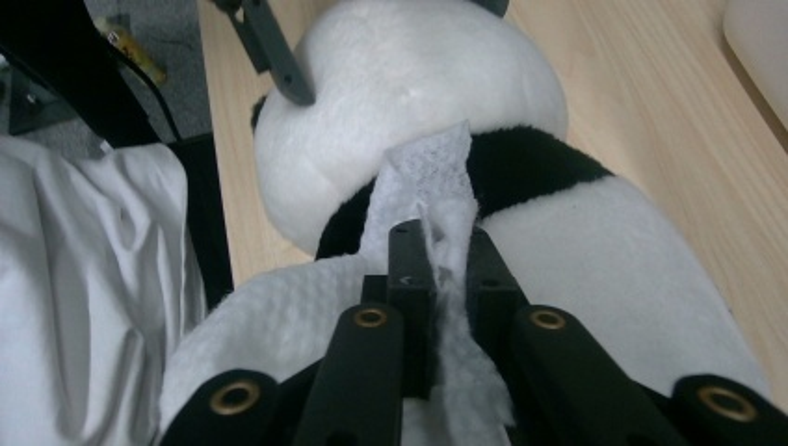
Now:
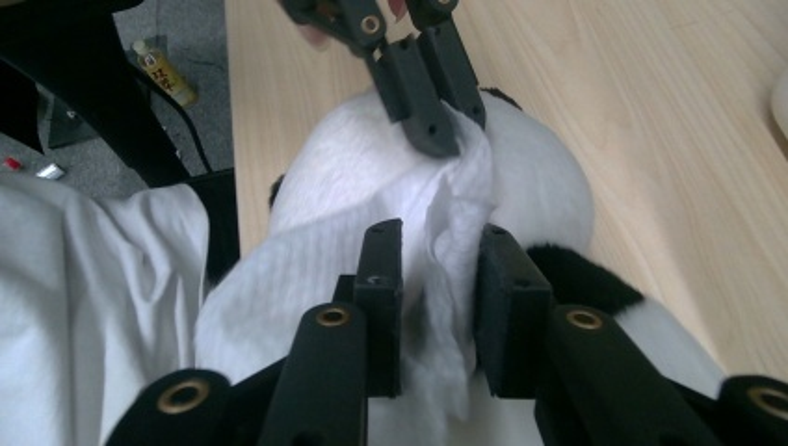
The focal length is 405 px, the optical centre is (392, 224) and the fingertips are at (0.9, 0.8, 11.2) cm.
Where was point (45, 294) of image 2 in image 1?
[22, 240]
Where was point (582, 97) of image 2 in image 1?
[549, 29]
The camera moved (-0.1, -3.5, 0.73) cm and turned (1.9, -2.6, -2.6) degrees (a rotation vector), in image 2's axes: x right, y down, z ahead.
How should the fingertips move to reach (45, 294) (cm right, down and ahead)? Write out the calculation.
Match in image 1: (22, 240)
Lens distortion: small
Without the rotation = (22, 240) rotated by (-1.9, 2.6, 2.6) degrees = (53, 237)
Disparity in y = 237 − 294 = -57 px
Pixels from centre = 237 − 224 = 13 px
Depth = (focal length × move down − pixels from centre × move ahead) ÷ disparity = (405 × (-3.5) − 13 × 0.73) ÷ (-57) = (-1417.5 − 9.49) ÷ (-57) = -1426.99 ÷ (-57) = 25.0 cm
Right of the camera ≈ -21.7 cm
Down from the camera ≈ 4.4 cm
From the fingertips = (right, down, depth) − fingertips = (-21.7, 4.4, 25.0) − (0.9, 0.8, 11.2) = (-22.6, 3.6, 13.8) cm
Between the fingers? no
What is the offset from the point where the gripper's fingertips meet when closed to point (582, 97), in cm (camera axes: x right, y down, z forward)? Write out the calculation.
Match in image 1: (549, 29)
Lens distortion: small
Without the rotation = (549, 29) rotated by (-1.9, 2.6, 2.6) degrees = (576, 49)
Disparity in y = 49 − 97 = -48 px
Pixels from centre = 49 − 224 = -175 px
Depth = (focal length × move down − pixels from centre × move ahead) ÷ disparity = (405 × (-3.5) − (-175) × 0.73) ÷ (-48) = (-1417.5 − (-127.75)) ÷ (-48) = -1289.75 ÷ (-48) = 26.9 cm
Right of the camera = (x − centre x) × depth ÷ focal length = (582 − 392) × 26.9 ÷ 405 = 12.6 cm
Down from the camera = (y − centre y) × depth ÷ focal length = (97 − 224) × 26.9 ÷ 405 = -8.4 cm
From the fingertips = (right, down, depth) − fingertips = (12.6, -8.4, 26.9) − (0.9, 0.8, 11.2) = (11.7, -9.2, 15.7) cm
Between the fingers? no
